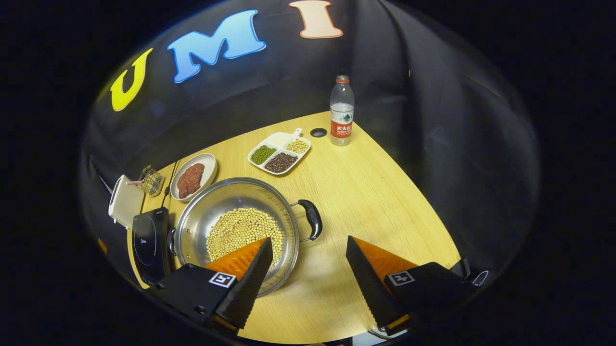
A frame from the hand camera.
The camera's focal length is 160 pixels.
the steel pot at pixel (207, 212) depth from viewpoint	298mm.
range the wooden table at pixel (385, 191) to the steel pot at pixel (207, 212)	413mm.
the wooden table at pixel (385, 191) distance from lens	313mm.
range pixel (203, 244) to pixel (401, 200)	460mm.
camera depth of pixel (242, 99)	460mm.
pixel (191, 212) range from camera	271mm.
